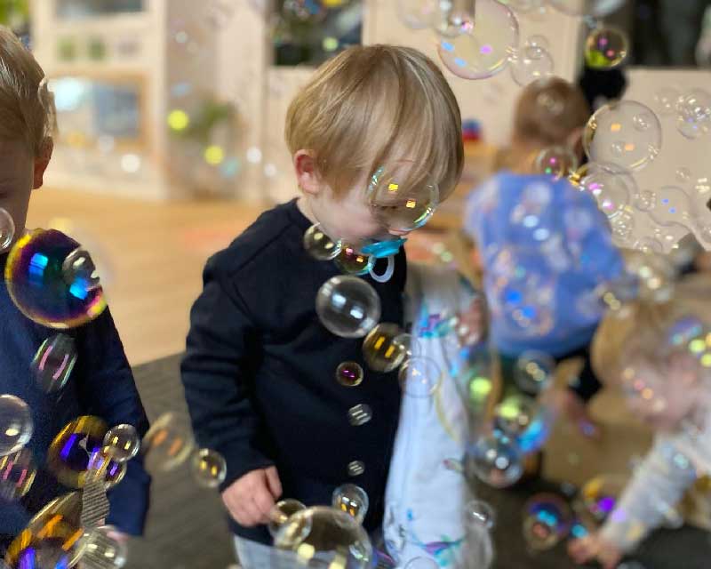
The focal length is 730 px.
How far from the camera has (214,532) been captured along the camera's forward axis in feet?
4.41

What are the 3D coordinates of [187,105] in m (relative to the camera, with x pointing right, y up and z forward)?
(-1.07, 1.14, 4.65)

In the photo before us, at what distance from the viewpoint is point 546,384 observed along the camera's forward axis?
4.85ft

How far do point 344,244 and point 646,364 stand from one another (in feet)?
2.48

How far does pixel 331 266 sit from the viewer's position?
0.77 metres

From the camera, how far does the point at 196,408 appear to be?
0.77 m

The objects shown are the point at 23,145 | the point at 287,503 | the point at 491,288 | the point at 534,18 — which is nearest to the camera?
the point at 23,145

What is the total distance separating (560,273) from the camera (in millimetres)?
1608

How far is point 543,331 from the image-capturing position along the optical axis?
5.20ft

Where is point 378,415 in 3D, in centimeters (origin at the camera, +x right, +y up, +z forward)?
(2, -14, 81)

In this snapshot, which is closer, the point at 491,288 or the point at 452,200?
the point at 491,288

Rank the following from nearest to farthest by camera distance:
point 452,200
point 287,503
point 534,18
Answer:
point 287,503 → point 534,18 → point 452,200

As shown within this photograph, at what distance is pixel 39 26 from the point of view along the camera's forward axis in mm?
4949

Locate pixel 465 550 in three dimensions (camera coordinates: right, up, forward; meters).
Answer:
(0.13, -0.31, 0.85)

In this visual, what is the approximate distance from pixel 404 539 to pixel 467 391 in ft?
0.64

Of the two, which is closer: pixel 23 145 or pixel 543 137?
pixel 23 145

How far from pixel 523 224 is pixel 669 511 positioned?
0.66 meters

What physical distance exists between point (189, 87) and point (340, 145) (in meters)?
4.27

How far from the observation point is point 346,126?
2.23 feet

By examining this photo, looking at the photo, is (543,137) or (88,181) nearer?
(543,137)

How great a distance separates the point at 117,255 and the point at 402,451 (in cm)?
243

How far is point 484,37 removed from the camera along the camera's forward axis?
0.83 meters

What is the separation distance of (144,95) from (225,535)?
12.5 ft
